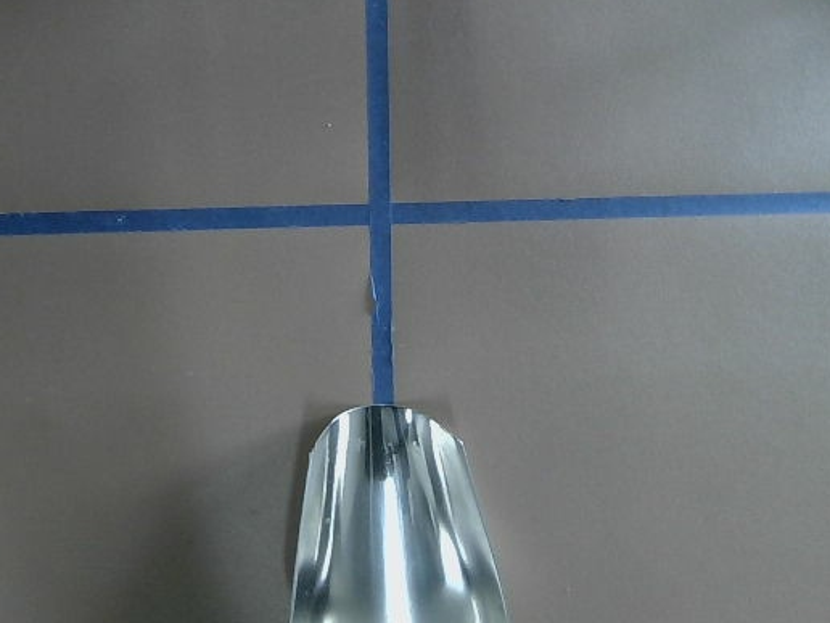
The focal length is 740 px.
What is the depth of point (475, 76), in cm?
34.5
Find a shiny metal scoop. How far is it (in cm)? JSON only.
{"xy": [396, 594], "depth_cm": 33.2}
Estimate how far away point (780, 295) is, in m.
0.363
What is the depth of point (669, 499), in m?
0.366
